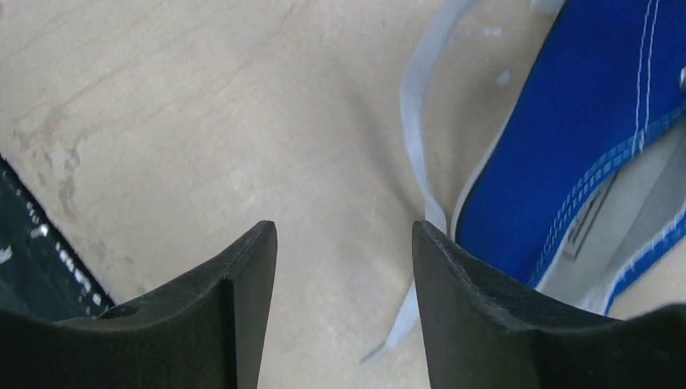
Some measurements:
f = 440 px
the surface at (103, 244)/the surface at (441, 285) farther from lens:
The surface at (103, 244).
the surface at (519, 150)/the surface at (93, 222) farther from lens:
The surface at (93, 222).
the surface at (202, 37) distance from lens:
22.6 cm.
sensor-to-surface at (242, 223) distance:
22.7 cm.
depth of the surface at (10, 253):
25.6 cm.
d(the surface at (93, 222), the surface at (519, 150)):
22.6 cm.
the surface at (103, 244) → the surface at (202, 37) length:
12.7 cm.
